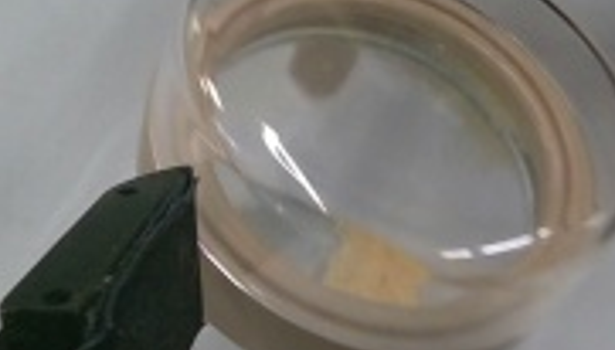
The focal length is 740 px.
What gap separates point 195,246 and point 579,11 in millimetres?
255

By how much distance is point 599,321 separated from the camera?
0.734 ft

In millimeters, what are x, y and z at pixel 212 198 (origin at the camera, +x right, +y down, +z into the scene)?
(-12, 3, 98)

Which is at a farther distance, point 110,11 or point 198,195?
point 110,11

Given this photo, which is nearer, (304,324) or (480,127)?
(304,324)

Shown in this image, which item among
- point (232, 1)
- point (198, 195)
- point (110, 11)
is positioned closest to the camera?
point (198, 195)

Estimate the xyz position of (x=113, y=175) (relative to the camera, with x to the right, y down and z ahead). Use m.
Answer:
(-0.054, 0.000, 0.212)

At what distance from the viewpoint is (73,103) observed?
0.222m

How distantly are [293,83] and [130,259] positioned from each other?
0.227 ft

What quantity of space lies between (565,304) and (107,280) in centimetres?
18.4

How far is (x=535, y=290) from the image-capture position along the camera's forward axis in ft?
0.392

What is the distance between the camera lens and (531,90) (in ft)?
0.460

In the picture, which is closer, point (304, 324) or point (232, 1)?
point (304, 324)

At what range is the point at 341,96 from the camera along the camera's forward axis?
143 mm

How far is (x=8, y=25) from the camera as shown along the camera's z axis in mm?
231

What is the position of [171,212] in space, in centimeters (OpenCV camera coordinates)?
(-1.6, 0.4, 8.7)

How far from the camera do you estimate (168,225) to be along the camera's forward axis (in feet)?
0.281

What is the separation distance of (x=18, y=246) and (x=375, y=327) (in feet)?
0.397

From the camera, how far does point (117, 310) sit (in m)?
0.073

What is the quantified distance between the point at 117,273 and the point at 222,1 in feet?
0.227

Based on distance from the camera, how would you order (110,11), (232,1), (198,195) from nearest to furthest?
(198,195), (232,1), (110,11)

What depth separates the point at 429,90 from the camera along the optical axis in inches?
5.80
